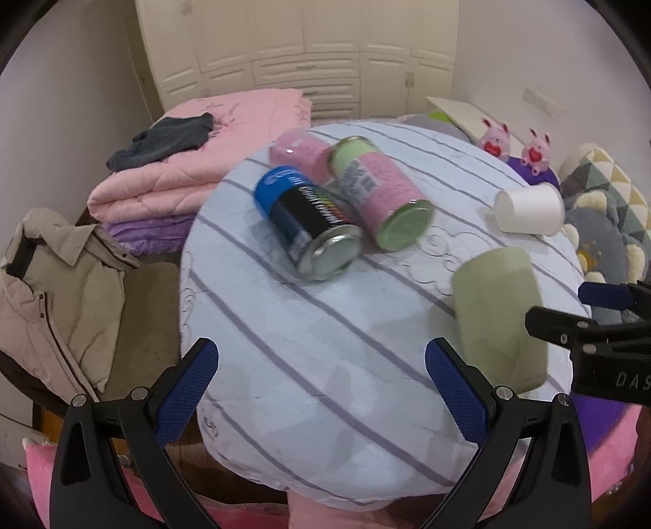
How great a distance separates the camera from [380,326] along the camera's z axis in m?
0.197

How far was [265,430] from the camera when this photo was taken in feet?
0.500

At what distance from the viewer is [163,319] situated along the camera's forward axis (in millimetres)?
528

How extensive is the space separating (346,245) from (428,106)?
1697 mm

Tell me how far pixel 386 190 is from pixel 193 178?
0.727 meters

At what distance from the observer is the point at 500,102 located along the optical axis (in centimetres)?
100.6

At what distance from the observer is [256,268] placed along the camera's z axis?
0.785 feet

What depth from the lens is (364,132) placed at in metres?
0.401

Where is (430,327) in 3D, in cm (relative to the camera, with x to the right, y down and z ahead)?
(9.3, 5.0, 19.3)

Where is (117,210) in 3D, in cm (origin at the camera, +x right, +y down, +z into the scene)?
(-81.8, -23.0, 75.0)

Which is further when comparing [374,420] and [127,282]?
[127,282]

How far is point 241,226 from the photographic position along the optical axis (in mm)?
276

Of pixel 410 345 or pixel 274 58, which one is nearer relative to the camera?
pixel 410 345

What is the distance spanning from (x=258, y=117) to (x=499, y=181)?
948 mm

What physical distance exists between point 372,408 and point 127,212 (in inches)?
41.05

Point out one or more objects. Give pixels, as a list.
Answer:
- beige jacket [53, 293]

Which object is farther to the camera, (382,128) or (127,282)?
(127,282)

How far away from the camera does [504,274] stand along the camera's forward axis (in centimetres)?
14.3
